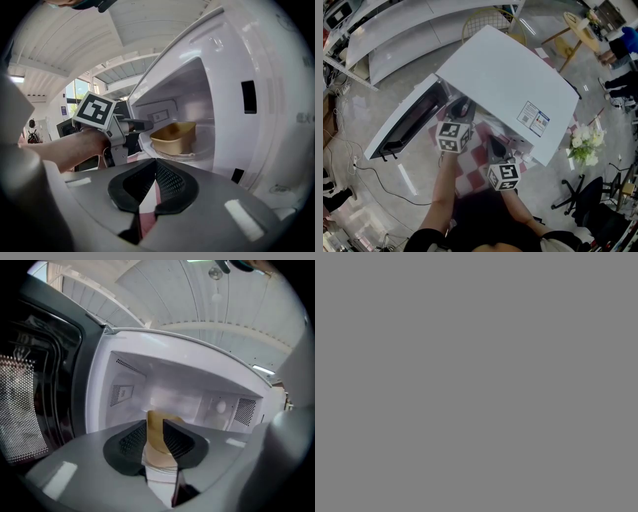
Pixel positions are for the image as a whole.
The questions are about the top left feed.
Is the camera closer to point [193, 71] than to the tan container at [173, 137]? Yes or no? Yes.
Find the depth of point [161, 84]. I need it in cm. 12.1 centimetres.
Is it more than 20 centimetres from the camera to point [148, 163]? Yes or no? No.
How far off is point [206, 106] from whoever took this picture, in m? 0.291 metres.
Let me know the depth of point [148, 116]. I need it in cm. 35.5 centimetres.
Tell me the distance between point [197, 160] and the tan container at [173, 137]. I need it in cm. 14.5 centimetres.
